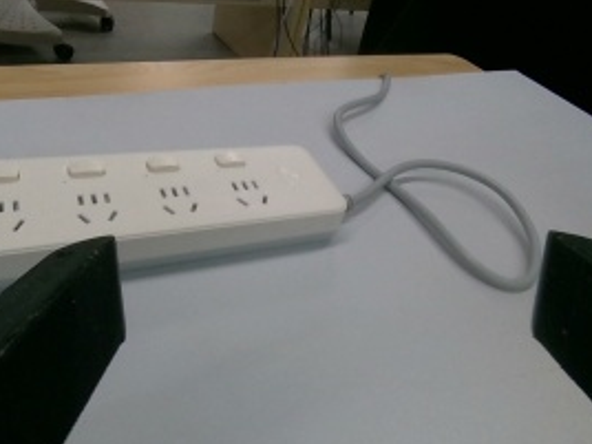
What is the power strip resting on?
The power strip is resting on a pale tabletop.
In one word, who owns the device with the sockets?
Unknown
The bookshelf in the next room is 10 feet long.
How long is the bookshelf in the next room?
The bookshelf in the next room is 10 feet long.
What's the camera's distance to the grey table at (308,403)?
219mm
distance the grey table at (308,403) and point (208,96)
285mm
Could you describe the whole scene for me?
A white power strip with a looping grey cable lies on a pale surface with a wooden edge behind it. Two dark gripper fingers reach in from the left and right sides. In the dim background there is a floor with what look like wheeled chair legs.
